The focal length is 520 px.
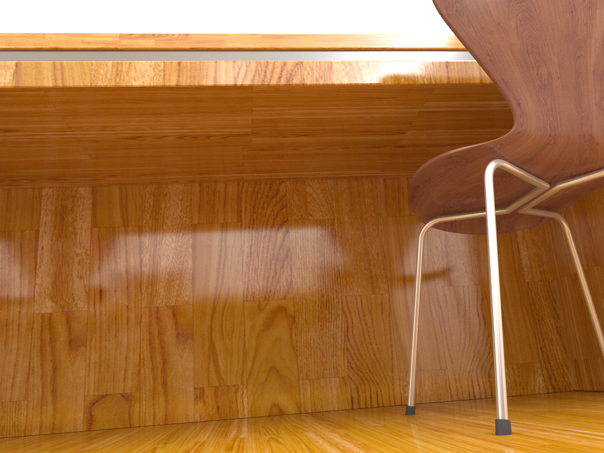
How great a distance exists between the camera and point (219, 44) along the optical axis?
4.79ft

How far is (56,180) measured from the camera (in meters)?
1.22

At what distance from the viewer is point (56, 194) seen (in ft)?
4.12

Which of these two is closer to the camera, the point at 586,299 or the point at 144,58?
the point at 586,299

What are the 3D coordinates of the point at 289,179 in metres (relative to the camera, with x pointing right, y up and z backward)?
(-0.03, 0.12, -1.32)

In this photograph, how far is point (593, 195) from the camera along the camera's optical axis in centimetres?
115

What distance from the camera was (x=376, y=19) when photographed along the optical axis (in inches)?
184

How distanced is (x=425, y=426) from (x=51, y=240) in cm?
94

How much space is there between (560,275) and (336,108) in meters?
0.73

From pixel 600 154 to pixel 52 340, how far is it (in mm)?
1129

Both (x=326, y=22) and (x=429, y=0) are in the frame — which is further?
(x=326, y=22)

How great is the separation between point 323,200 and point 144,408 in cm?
64

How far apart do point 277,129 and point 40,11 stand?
478cm

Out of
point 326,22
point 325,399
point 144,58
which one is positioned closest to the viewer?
point 325,399

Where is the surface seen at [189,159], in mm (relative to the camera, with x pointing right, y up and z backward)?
(-249, 148, -1157)

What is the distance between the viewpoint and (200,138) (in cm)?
106

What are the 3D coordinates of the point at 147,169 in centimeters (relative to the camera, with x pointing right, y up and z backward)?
(-35, 13, -119)

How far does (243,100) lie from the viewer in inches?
36.6

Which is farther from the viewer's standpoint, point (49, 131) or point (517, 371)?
point (517, 371)

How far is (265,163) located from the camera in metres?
1.21

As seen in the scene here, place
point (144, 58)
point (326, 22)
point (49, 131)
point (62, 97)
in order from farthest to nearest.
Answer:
point (326, 22) > point (144, 58) > point (49, 131) > point (62, 97)

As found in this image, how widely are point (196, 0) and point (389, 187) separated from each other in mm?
3881

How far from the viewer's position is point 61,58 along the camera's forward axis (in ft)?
4.62
